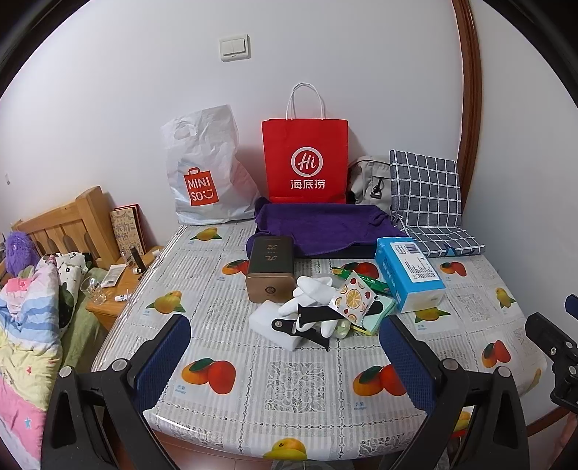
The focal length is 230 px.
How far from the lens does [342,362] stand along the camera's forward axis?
0.280 metres

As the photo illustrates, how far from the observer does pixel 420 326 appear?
0.313 meters

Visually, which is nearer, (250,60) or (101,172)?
(250,60)

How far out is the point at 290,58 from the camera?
0.521 meters

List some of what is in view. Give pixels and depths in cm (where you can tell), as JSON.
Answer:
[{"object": "red paper bag", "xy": [306, 165], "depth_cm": 59.4}, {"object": "white MINISO bag", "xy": [205, 173], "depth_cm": 51.6}, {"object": "white sponge block", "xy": [267, 321], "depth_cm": 30.8}, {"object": "bed", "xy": [25, 327]}, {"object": "brown tin box", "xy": [270, 268], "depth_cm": 36.8}, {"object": "purple towel", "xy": [326, 226], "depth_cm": 59.5}]

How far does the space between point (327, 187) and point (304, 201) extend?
0.258ft

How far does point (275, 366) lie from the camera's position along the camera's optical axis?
0.279m

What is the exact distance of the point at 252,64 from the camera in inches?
20.84

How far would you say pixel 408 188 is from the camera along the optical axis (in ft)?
1.782

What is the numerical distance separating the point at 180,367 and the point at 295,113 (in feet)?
2.272

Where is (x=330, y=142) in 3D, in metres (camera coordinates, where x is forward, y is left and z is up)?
(0.560, -0.111, 0.247)

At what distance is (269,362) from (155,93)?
833 millimetres

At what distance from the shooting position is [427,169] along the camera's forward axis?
551 millimetres

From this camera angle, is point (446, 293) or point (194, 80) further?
point (194, 80)

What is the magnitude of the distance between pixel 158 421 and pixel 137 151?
0.831 meters

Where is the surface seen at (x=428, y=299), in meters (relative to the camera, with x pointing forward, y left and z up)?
(0.328, -0.243, -0.107)

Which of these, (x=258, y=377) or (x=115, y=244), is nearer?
(x=258, y=377)

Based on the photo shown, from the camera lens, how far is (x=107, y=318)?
1.894ft
